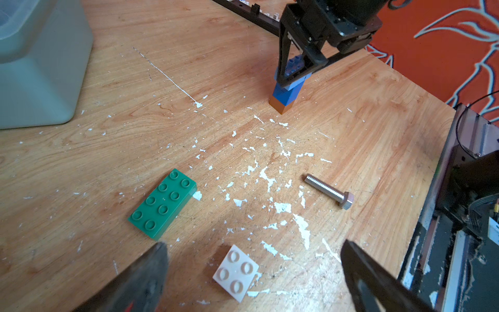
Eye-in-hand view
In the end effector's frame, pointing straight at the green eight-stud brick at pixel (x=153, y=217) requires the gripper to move down.
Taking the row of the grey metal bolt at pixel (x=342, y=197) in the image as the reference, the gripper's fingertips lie below it.
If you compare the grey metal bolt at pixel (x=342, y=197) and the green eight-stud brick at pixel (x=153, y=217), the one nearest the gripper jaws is the green eight-stud brick.
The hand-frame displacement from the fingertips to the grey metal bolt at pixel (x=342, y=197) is 12.0 cm to the right, 7.0 cm down and 12.0 cm forward.
